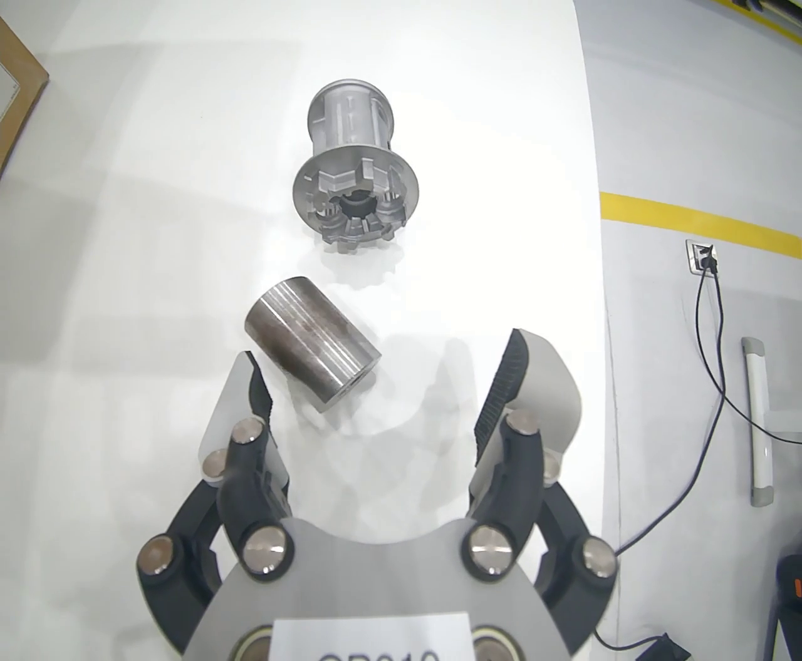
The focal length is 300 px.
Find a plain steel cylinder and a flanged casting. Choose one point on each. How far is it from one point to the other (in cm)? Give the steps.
Plain steel cylinder: pixel (311, 362), depth ≈ 12.4 cm
Flanged casting: pixel (354, 188), depth ≈ 12.7 cm
Offset across the image ≈ 7.6 cm
Depth offset = 12.7 - 12.4 = 0.3 cm
Straight-line distance = √(offset across the image² + depth offset²) = √(7.6² + 0.3²) = 7.6 cm
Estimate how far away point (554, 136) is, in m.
0.195
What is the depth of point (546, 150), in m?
0.192
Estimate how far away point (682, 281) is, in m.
0.882
